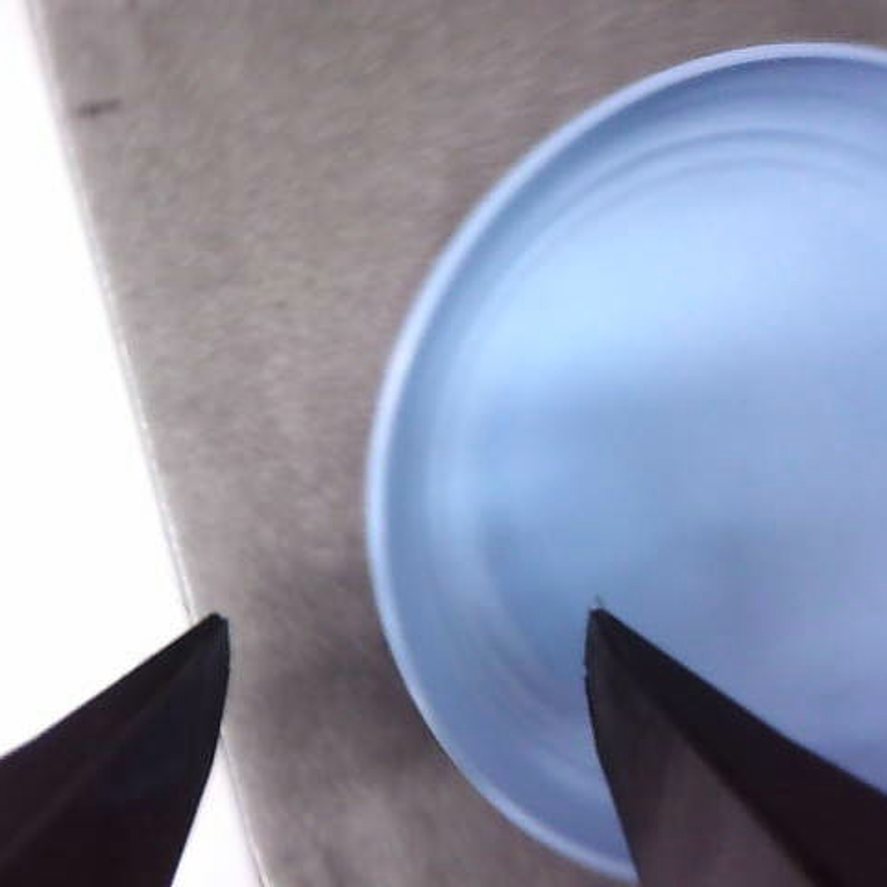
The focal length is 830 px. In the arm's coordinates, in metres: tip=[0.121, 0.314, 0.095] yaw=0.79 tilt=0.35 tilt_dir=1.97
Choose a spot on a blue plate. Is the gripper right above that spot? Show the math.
Blue plate: at (680, 401)
Spot straight below the gripper: (377, 572)
Error right in the image ≈ 0.074 m
Error up in the image ≈ 0.036 m
Image right, in the arm's axes = (cos(yaw), sin(yaw)) = (cos(0.79), sin(0.79)) = (0.704, 0.710)
Image up, in the arm's axes = (-sin(yaw), cos(yaw)) = (-0.710, 0.704)
Move = error right × image right + error up × image up = 0.074 × (0.704, 0.710) + 0.036 × (-0.710, 0.704) = (0.027, 0.078) m
New position = tip + move = (0.121, 0.314) + (0.027, 0.078) = (0.148, 0.392) m
Length of the move = √(0.027² + 0.078²) = 0.083 m
Lined up (within 0.02 m)? 0.083 ≥ 0.02, so no
